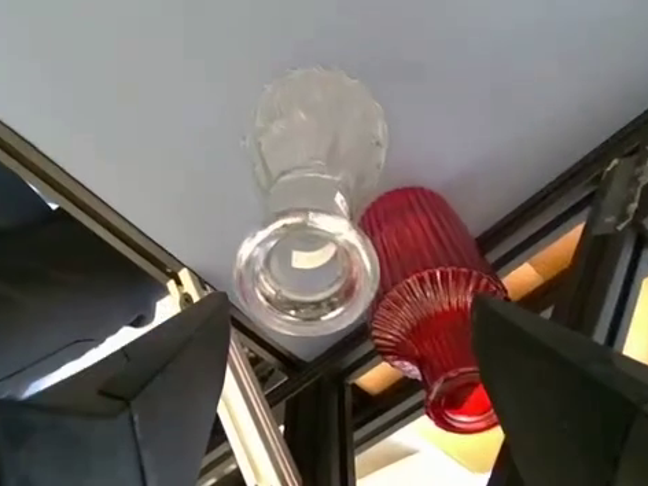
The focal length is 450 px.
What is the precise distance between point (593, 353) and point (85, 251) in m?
0.624

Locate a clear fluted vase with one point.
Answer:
(308, 269)

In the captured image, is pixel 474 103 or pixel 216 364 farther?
pixel 474 103

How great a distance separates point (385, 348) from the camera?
186 millimetres

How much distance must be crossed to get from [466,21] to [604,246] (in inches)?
4.67

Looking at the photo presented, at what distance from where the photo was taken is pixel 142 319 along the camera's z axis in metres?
0.678

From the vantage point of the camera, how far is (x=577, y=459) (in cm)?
7.4

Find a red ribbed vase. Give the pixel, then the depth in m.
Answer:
[433, 310], 0.174 m

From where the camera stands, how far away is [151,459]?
0.062 m

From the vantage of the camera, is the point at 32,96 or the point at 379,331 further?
the point at 32,96

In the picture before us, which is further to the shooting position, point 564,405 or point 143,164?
point 143,164

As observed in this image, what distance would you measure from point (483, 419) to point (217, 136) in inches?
7.14

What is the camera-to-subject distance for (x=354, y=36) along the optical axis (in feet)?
0.696

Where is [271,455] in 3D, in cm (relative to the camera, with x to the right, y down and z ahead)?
(-2.6, 10.5, 22.1)

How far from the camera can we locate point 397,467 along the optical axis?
0.345m

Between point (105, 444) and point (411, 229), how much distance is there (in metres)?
0.175

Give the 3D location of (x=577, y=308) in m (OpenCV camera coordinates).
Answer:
(0.099, 0.025, 0.176)

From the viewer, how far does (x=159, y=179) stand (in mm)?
247

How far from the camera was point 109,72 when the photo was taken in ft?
0.722
